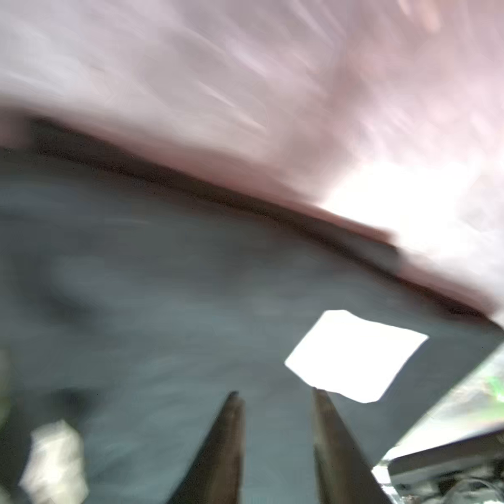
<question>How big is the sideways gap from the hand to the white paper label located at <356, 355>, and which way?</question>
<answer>Right 4.4 cm.</answer>
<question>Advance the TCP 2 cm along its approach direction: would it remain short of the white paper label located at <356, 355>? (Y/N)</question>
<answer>Y.</answer>
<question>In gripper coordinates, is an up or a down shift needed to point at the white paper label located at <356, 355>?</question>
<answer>Down.</answer>
